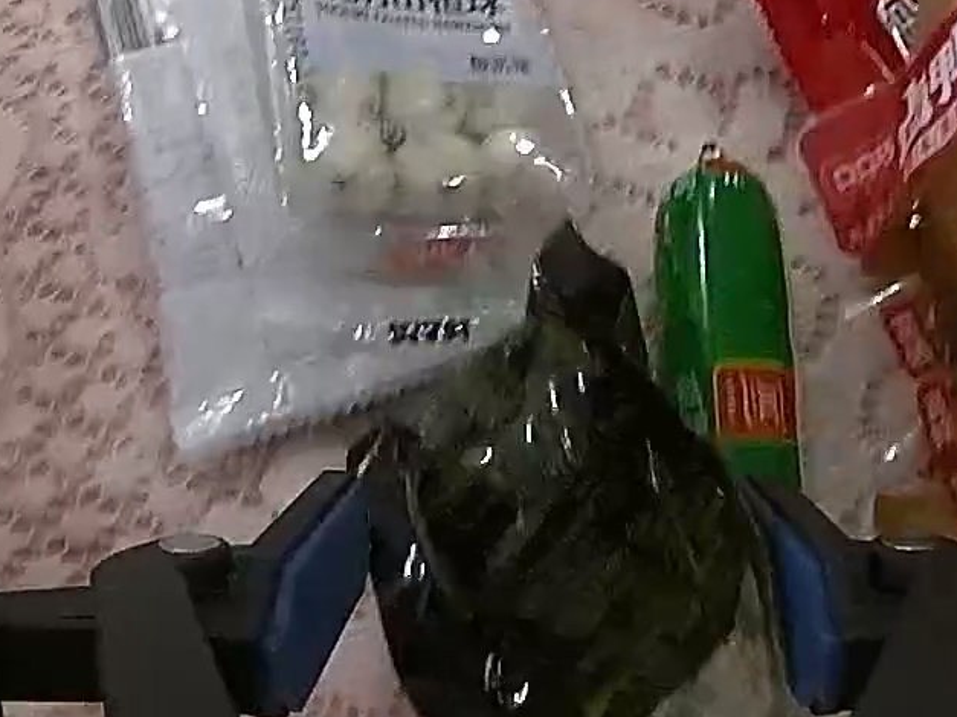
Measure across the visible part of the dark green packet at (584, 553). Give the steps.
Actual size ≈ 5.1 cm
Edges: (391, 650), (728, 481)
Size in the image = √((728 − 391)² + (650 − 481)²) = 377 px
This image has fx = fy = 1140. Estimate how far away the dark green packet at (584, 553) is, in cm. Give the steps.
Depth = focal length × actual size ÷ size in the image = 1140 × 5.1 ÷ 377 = 15.4 cm
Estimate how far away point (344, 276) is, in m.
0.20
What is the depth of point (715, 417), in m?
0.17
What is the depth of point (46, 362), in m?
0.20
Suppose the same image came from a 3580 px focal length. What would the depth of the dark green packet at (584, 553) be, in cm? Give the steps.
Depth = focal length × actual size ÷ size in the image = 3580 × 5.1 ÷ 377 = 48.4 cm
